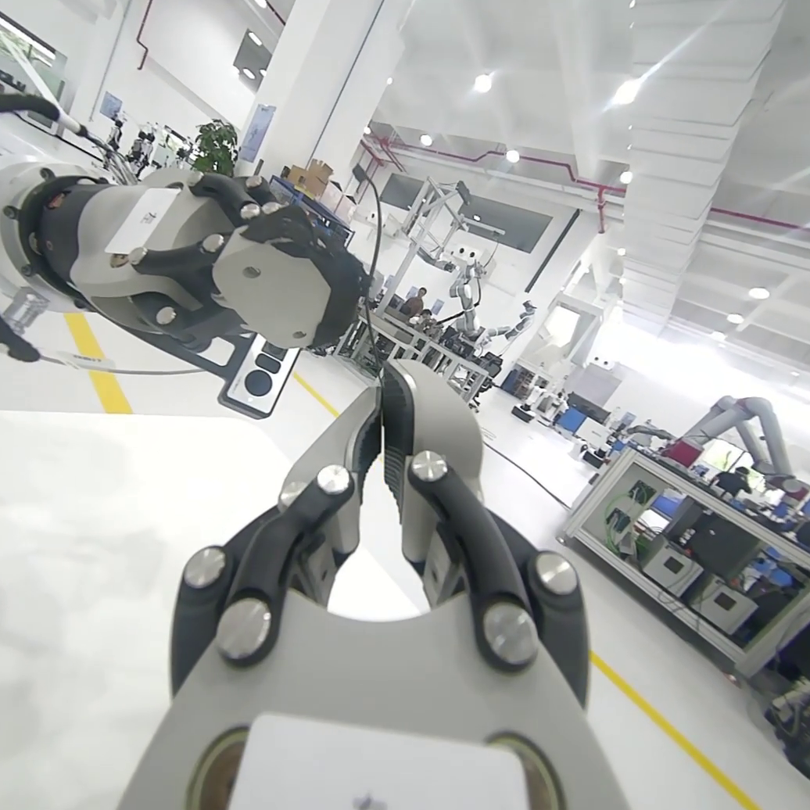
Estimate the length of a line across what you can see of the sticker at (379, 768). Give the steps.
Physical span ≈ 3.5 cm
Edge pixels: (239, 768), (523, 768)
Span in the image = 523 - 239 = 284 px
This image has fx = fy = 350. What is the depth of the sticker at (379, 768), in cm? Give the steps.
Distance from the camera = focal length × physical span / span in the image = 350 × 3.5 / 284 = 4.3 cm
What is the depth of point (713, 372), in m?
5.699
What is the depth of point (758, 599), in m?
2.248
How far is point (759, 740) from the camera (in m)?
1.729
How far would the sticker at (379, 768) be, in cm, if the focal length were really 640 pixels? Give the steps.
Distance from the camera = focal length × physical span / span in the image = 640 × 3.5 / 284 = 7.9 cm
